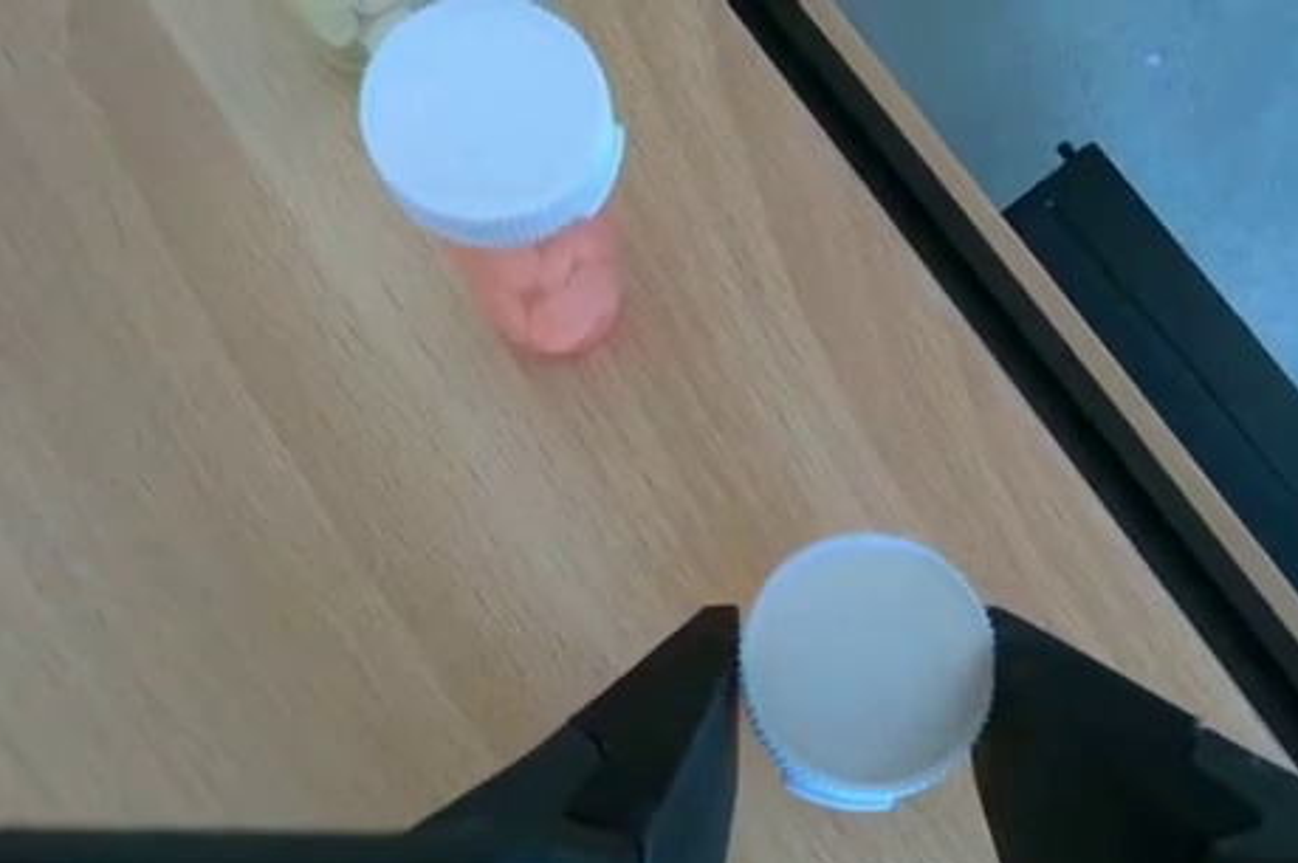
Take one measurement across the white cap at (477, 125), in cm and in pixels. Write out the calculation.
Actual size ≈ 2.6 cm
Endpoints: (379, 172), (599, 68)
Size in the image = √((599 - 379)² + (172 - 68)²) = 243 px
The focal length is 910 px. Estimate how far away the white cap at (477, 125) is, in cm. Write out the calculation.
Depth = focal length · actual size / size in the image = 910 · 2.6 / 243 = 9.7 cm
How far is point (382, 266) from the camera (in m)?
0.15
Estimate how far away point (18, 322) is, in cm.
14.6
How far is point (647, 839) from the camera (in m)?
0.06
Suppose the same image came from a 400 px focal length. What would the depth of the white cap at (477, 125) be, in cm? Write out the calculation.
Depth = focal length · actual size / size in the image = 400 · 2.6 / 243 = 4.3 cm
